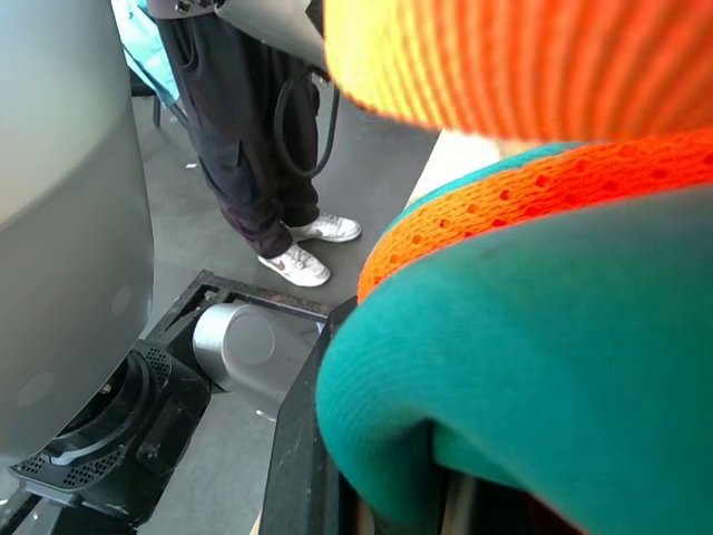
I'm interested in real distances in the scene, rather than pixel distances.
Operator: Give me the direct distance from pixel (212, 360) to pixel (599, 252).
Robot: around 33 cm
Operator: So how far away from us is pixel (276, 264) in this picture?
Robot: around 104 cm
Operator: From the camera, how far is pixel (599, 252)?
Robot: around 4 cm
Operator: What's the depth of pixel (212, 360) in this frame?
Robot: around 34 cm
Operator: Between pixel (472, 290) and pixel (172, 31), how far is it?
Robot: around 84 cm
